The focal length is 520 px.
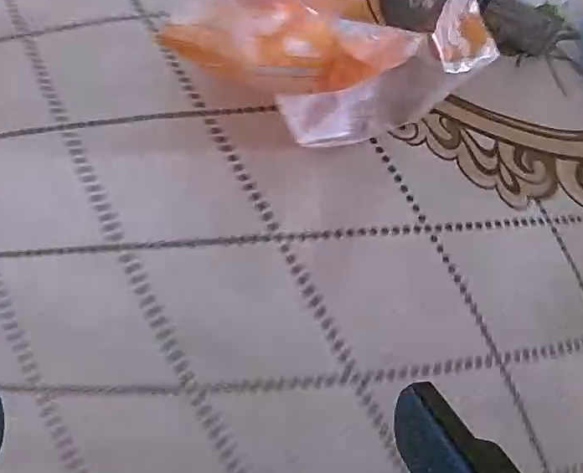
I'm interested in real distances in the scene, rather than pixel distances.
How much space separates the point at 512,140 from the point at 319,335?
0.140 meters

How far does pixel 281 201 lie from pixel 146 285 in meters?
0.070

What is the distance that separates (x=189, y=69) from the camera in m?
0.241

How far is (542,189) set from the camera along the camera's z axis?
0.243 m

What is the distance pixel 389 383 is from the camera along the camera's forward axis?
214 millimetres

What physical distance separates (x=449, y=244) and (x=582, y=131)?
0.112m

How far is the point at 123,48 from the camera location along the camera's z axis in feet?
0.792

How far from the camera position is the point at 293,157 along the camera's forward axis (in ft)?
0.769

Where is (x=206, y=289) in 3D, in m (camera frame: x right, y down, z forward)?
(-0.036, 0.022, 0.217)

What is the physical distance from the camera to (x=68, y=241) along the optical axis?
0.708 ft

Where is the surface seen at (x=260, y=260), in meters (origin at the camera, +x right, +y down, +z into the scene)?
(-0.013, 0.010, 0.222)

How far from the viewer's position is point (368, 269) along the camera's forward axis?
225mm

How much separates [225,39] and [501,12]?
0.148m

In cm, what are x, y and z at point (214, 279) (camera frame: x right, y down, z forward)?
(-3.3, 1.8, 21.8)

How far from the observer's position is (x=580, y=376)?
223 mm

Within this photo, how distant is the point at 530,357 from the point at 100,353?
19.5 cm

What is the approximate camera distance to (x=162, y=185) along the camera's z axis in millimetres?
226

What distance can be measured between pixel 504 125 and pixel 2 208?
9.94 inches

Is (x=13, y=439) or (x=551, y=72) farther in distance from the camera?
(x=551, y=72)
